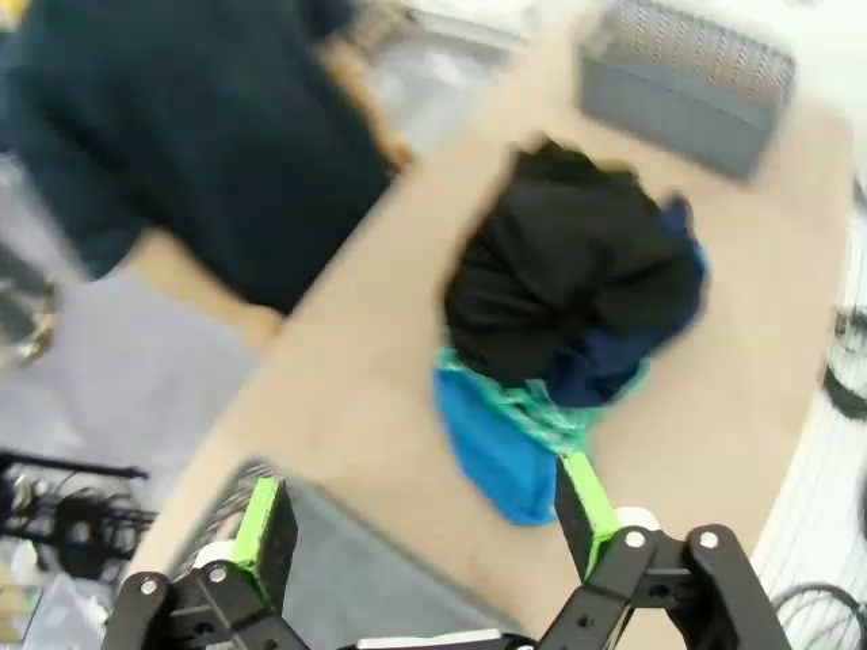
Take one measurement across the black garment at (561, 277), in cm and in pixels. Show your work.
Real size ≈ 16.4 cm
Edge pixels: (479, 229), (648, 328)
Size in the image = √((648 − 479)² + (328 − 229)²) = 196 px
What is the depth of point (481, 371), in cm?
39.3
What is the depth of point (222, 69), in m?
0.439
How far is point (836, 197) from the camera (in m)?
0.514
